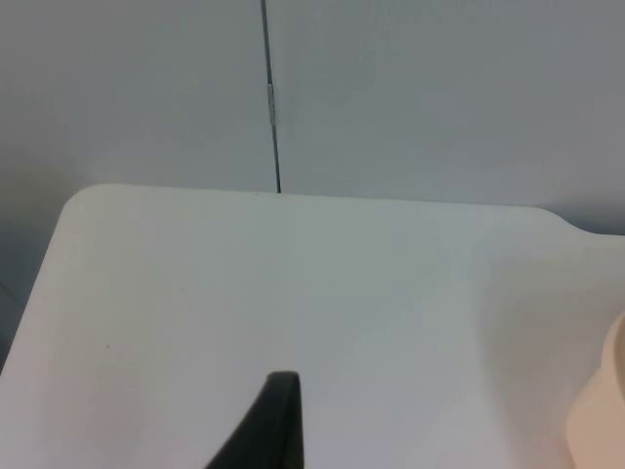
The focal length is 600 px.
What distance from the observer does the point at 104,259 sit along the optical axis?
57.4cm

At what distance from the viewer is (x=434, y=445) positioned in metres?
0.48

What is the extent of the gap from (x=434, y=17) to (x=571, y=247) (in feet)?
0.92

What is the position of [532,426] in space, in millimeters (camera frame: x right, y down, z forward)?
(174, 146, 486)

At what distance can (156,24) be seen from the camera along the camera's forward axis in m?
0.45

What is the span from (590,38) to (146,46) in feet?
1.09

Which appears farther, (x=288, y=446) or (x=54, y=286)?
(x=54, y=286)

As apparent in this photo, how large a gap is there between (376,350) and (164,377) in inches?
7.16

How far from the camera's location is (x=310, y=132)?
540 mm

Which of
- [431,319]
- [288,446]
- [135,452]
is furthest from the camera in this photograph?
[431,319]

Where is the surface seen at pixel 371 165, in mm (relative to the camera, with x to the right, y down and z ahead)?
(53, -77, 575)

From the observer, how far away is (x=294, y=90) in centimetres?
49.9

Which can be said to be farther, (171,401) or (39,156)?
(39,156)

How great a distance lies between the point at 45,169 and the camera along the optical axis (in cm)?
60.9

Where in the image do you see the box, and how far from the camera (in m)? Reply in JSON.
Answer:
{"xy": [602, 409], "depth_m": 0.410}

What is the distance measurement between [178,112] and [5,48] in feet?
0.46

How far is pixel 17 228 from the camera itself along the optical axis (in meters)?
0.70

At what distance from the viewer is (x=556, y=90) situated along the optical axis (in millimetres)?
484
